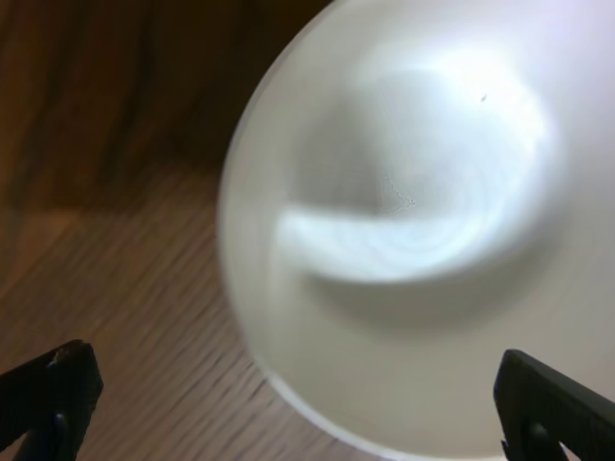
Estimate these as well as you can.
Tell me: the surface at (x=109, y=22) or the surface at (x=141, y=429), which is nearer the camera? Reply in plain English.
Should be the surface at (x=109, y=22).
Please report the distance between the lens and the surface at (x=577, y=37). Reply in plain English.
122 mm from the camera.
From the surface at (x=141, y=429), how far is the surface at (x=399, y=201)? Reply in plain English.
They're about 125 mm apart.
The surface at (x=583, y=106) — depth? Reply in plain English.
About 129 mm from the camera.
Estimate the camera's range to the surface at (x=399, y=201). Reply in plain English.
It's about 138 mm away.
